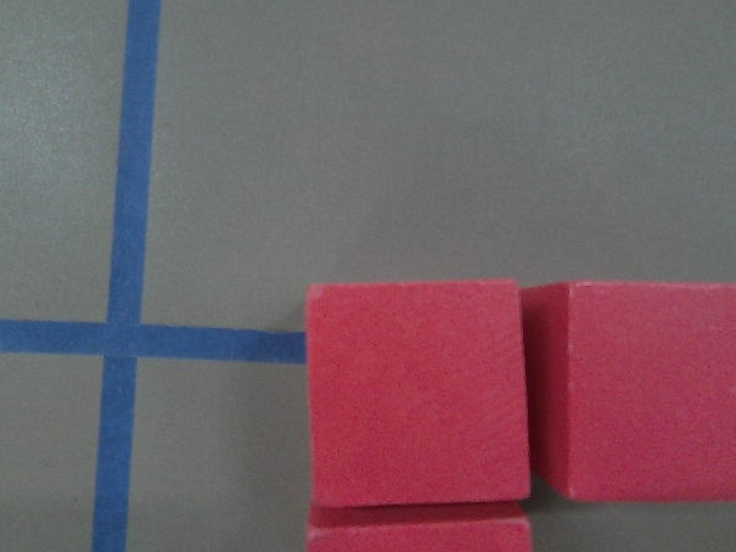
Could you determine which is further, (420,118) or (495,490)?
(420,118)

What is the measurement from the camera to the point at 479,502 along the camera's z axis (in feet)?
0.433

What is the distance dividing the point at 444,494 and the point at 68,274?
12.9 cm

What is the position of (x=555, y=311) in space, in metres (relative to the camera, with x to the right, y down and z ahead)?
(0.045, 0.009, 0.135)

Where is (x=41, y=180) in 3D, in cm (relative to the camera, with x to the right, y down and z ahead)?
(-10.1, -3.0, 17.5)

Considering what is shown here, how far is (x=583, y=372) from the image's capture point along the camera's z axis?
128 mm

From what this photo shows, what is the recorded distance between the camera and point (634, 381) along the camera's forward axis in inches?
5.05

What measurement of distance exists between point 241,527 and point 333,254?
8.9cm

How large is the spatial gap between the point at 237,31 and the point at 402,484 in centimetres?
14.5

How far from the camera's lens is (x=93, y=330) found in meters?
0.174

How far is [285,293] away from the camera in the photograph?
177mm

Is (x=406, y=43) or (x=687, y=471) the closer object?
(x=687, y=471)

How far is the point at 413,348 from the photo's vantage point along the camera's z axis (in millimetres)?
127

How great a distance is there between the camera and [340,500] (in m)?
0.124

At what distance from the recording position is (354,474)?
0.124 meters

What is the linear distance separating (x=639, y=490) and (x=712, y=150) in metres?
0.121

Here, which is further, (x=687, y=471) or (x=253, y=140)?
(x=253, y=140)

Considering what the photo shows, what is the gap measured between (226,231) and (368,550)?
102mm

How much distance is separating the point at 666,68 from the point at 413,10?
86 millimetres

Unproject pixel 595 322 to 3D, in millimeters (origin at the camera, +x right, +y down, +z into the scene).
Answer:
(52, 11, 129)

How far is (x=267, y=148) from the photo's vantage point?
7.07 inches
